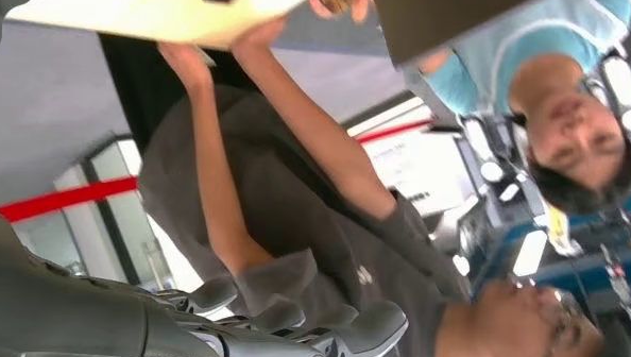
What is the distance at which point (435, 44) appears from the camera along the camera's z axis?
31.2cm

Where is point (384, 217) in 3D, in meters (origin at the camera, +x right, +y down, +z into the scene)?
(0.113, 0.065, 0.771)

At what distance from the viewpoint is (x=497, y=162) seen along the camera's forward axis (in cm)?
197.7

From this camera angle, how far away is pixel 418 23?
32.0 centimetres

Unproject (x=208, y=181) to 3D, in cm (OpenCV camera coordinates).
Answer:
(-17.1, 0.5, 72.1)

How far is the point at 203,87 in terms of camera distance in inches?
28.14

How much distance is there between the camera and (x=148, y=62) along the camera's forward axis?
0.864 m

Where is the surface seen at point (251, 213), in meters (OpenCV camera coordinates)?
(-0.107, 0.057, 0.750)

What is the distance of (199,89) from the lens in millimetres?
713

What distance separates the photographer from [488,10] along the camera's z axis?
0.296m

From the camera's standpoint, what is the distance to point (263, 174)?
75.4 cm

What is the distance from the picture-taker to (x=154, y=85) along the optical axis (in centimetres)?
86.3
